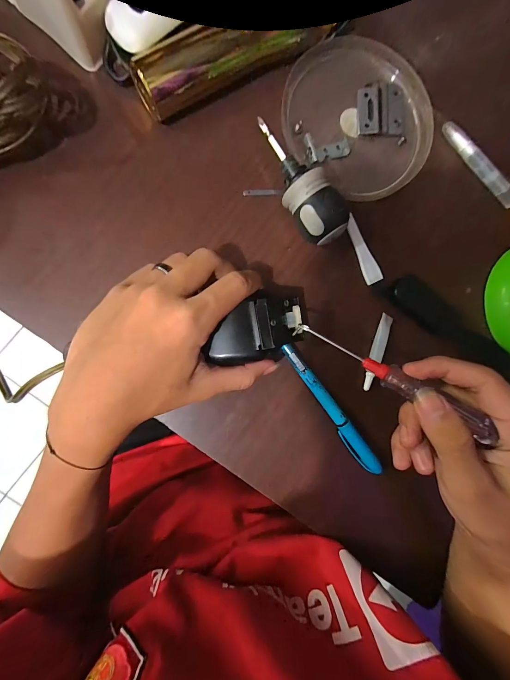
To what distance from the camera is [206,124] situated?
0.778ft

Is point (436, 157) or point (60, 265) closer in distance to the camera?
point (60, 265)

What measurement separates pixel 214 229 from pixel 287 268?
6.9 centimetres

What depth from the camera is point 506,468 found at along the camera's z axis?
0.525 ft

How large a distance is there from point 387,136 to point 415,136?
0.083 feet

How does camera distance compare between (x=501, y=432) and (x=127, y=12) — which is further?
(x=127, y=12)

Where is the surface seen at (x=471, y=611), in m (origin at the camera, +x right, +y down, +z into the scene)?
(0.167, 0.210, 0.221)

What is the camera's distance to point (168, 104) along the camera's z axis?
21.4 centimetres

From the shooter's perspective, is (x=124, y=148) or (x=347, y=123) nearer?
(x=124, y=148)

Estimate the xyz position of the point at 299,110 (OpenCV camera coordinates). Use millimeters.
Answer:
(38, -196, 245)

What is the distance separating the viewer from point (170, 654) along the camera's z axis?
16.6 centimetres

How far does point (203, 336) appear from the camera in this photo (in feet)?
0.548

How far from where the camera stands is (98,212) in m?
0.224

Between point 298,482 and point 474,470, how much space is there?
5.25 inches

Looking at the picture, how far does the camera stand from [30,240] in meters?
0.215

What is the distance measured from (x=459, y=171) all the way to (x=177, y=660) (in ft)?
1.402

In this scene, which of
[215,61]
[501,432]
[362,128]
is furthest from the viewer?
[362,128]

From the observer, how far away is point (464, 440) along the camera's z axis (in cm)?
15.6

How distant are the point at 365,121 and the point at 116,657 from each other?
0.420 metres

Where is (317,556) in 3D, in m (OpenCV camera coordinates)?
(0.052, 0.182, 0.240)

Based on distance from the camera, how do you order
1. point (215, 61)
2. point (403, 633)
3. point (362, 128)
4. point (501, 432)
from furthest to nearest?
point (362, 128), point (215, 61), point (403, 633), point (501, 432)

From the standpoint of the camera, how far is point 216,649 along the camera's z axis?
17.2cm
